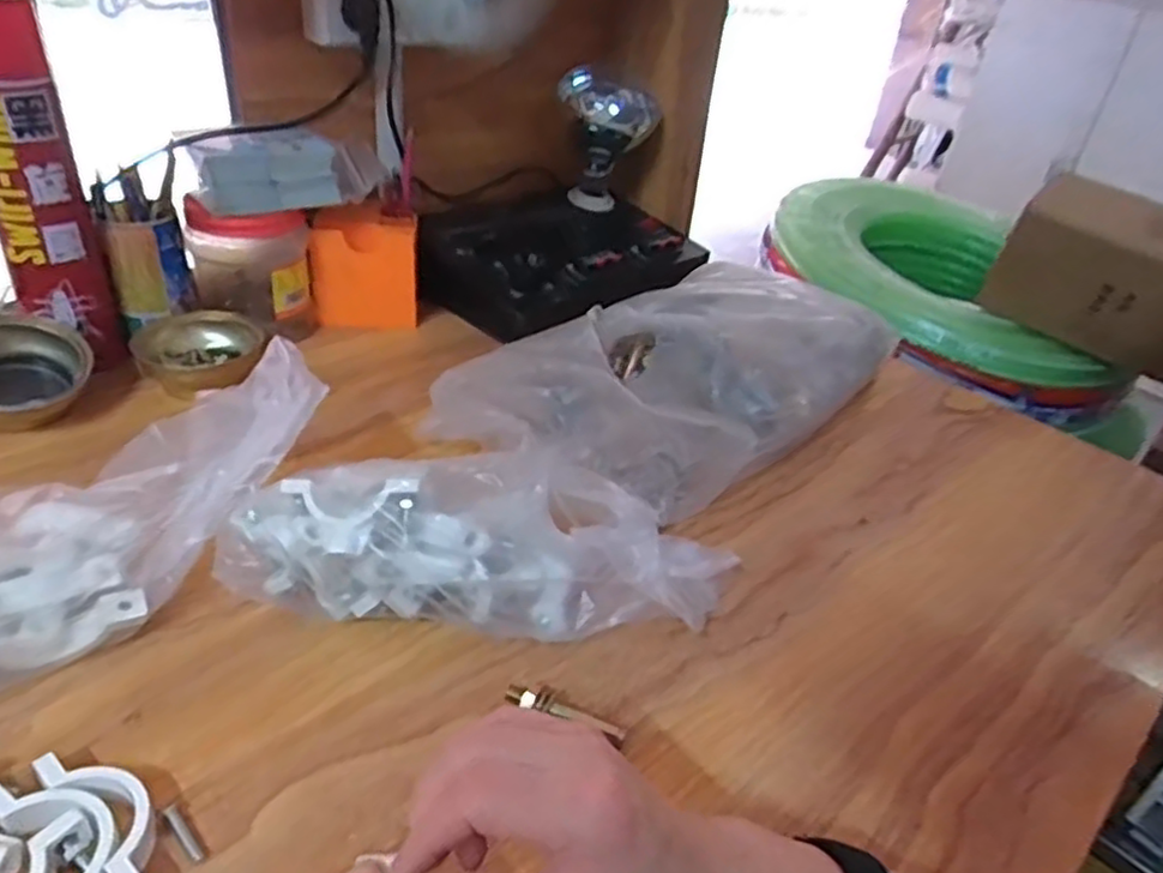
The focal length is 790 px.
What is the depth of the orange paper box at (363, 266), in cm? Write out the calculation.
Edges: (365, 202), (365, 329)
True span: about 12.4 cm
Apparent span = 329 - 202 = 127 px
Distance from the camera = focal length * true span / apparent span = 790 * 12.4 / 127 = 77.1 cm
